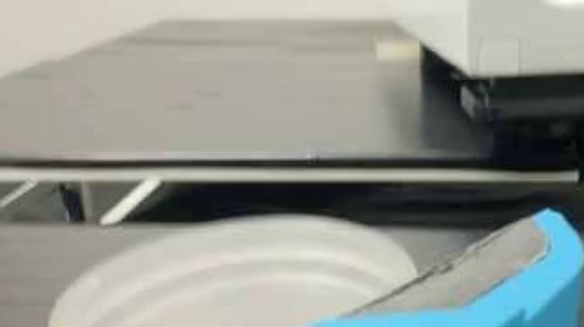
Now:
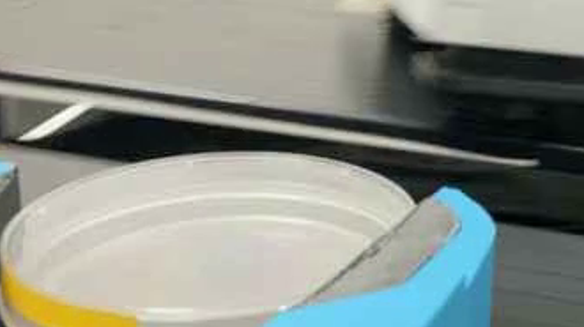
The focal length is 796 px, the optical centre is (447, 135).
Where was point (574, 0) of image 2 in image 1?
out of view
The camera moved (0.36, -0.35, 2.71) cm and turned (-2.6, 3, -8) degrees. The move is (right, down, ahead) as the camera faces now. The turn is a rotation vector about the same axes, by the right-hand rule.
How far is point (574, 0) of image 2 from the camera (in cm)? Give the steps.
Match in image 1: out of view, so can't triangulate
Estimated depth: about 35.3 cm
